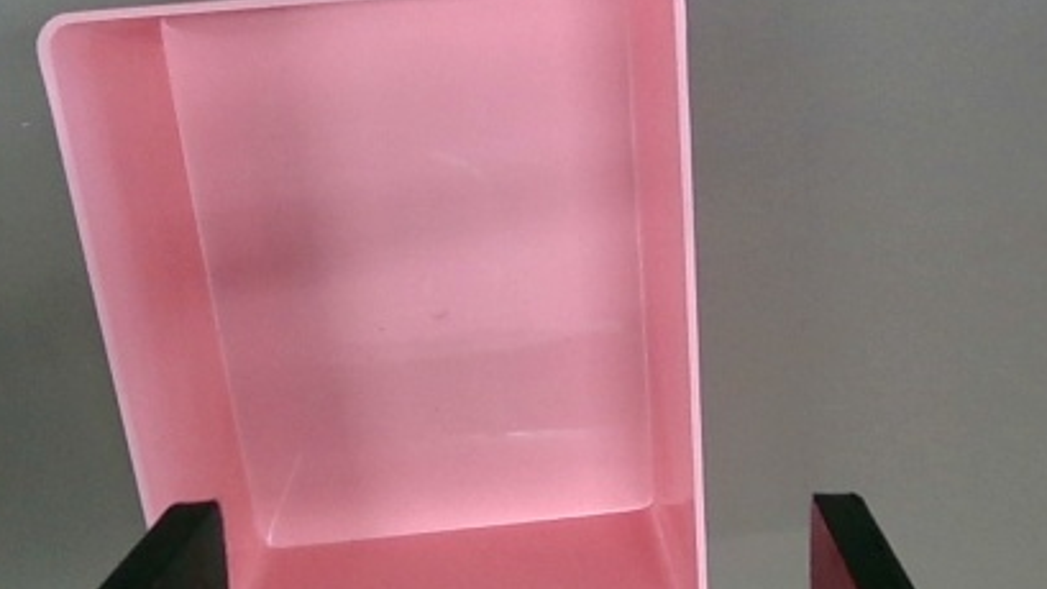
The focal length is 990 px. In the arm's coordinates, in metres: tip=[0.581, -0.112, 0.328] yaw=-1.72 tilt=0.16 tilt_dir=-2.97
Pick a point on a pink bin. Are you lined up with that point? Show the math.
Pink bin: at (106, 226)
Going straight down, the gripper lands at: (520, 95)
Offset right in the image ≈ -0.170 m
Offset up in the image ≈ -0.034 m
Image right, in the arm's axes = (cos(yaw), sin(yaw)) = (cos(-1.72), sin(-1.72)) = (-0.149, -0.989)
Image up, in the arm's axes = (-sin(yaw), cos(yaw)) = (0.989, -0.149)
Move = offset right × image right + offset up × image up = -0.170 × (-0.149, -0.989) + (-0.034) × (0.989, -0.149) = (-0.008, 0.173) m
Goal = tip + move = (0.581, -0.112) + (-0.008, 0.173) = (0.573, 0.061) m
Length of the move = √((-0.008)² + 0.173²) = 0.173 m
Lined up (within 0.02 m)? 0.173 ≥ 0.02, so no
